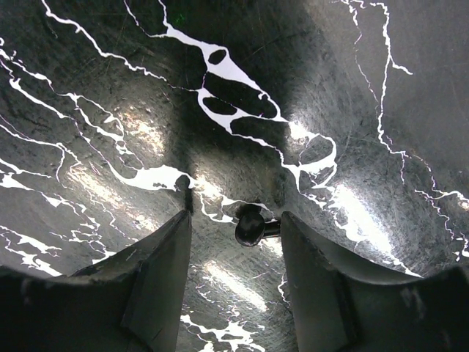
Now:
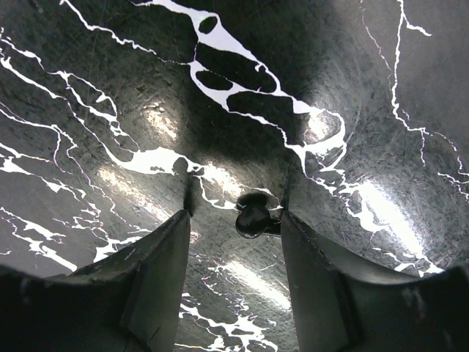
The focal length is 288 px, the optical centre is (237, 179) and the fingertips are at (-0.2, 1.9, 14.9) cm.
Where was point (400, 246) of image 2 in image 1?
[380, 254]
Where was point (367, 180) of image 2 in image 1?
[354, 195]
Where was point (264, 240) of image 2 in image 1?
[258, 251]
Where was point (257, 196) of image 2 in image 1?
[253, 211]
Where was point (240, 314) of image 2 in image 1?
[231, 320]
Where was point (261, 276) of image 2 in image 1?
[253, 284]
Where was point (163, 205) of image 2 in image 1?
[163, 219]
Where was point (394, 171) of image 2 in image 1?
[377, 188]
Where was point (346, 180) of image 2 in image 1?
[335, 196]
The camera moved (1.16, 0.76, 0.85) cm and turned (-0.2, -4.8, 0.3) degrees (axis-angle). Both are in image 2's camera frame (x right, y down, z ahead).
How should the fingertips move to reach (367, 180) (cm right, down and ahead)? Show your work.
In image 1: (354, 195)
Lens distortion: small
With the camera's turn undone = (354, 195) rotated by (0.2, 4.8, -0.3) degrees = (383, 194)
Shift in x = 383 - 367 = 16 px
Pixels from centre = 383 - 237 = 146 px
Depth = (focal length * move right - pixels from centre * move ahead) / shift = (288 * 1.16 - 146 * 0.85) / 16 = (334.08 - 124.1) / 16 = 209.98 / 16 = 13.1 cm
Right of the camera = (x - centre x) * depth / focal length = (367 - 237) * 13.1 / 288 = 5.9 cm
Down from the camera = (y - centre y) * depth / focal length = (180 - 179) * 13.1 / 288 = 0.0 cm
From the fingertips = (right, down, depth) - fingertips = (5.9, 0.0, 13.1) - (-0.2, 1.9, 14.9) = (6.1, -1.9, -1.8) cm
Would closing now pinch that exact spot? no
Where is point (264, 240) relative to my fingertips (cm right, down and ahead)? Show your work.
In image 1: (258, 251)
Lens distortion: small
With the camera's turn undone = (258, 251) rotated by (0.2, 4.8, -0.3) degrees = (283, 250)
Shift in x = 283 - 264 = 19 px
Pixels from centre = 283 - 237 = 46 px
Depth = (focal length * move right - pixels from centre * move ahead) / shift = (288 * 1.16 - 46 * 0.85) / 19 = (334.08 - 39.1) / 19 = 294.98 / 19 = 15.5 cm
Right of the camera = (x - centre x) * depth / focal length = (264 - 237) * 15.5 / 288 = 1.5 cm
Down from the camera = (y - centre y) * depth / focal length = (240 - 179) * 15.5 / 288 = 3.3 cm
From the fingertips = (right, down, depth) - fingertips = (1.5, 3.3, 15.5) - (-0.2, 1.9, 14.9) = (1.7, 1.4, 0.6) cm
Would closing now pinch that exact spot? maybe
